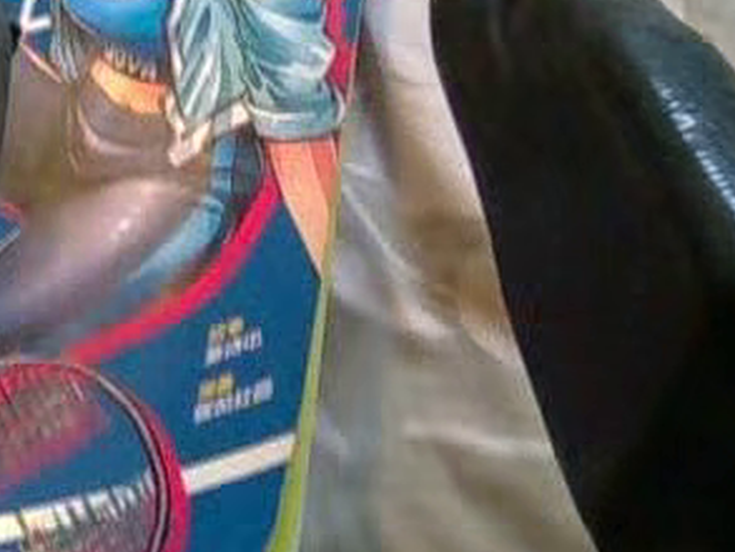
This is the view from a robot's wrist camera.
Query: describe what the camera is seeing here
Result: A close-up of a glossy, colourful illustrated cover or package with small printed characters, next to a crinkled greyish-beige surface and a shiny dark object.
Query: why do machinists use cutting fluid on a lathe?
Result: It cools and lubricates the cut, so the tool lasts longer and the finish is better.
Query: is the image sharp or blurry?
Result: Blurry and low-res
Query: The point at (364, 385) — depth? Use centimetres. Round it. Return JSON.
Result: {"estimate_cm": 19}
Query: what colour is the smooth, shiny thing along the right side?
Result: Black
